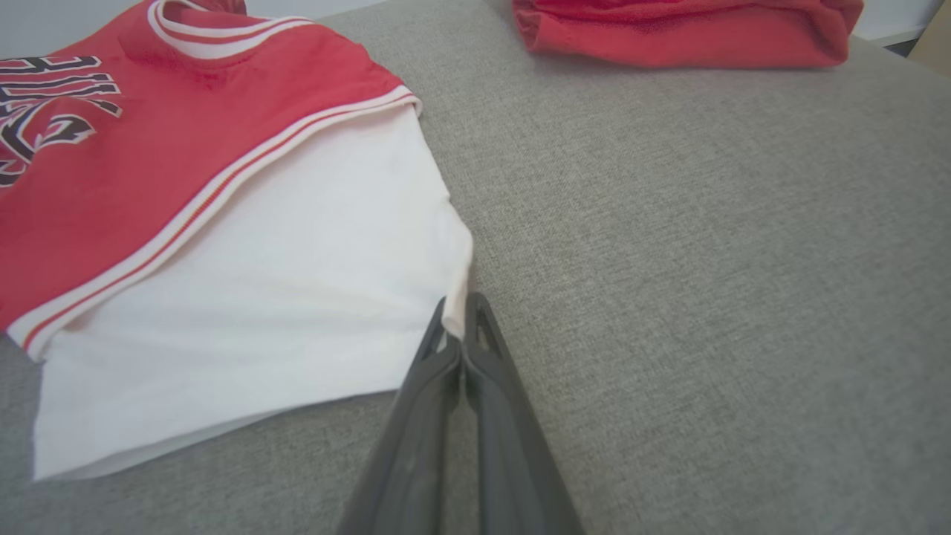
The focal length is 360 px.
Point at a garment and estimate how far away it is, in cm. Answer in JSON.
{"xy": [734, 34], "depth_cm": 14.4}
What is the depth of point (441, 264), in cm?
11.1
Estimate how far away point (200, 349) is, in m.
0.109
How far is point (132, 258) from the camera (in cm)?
12.3
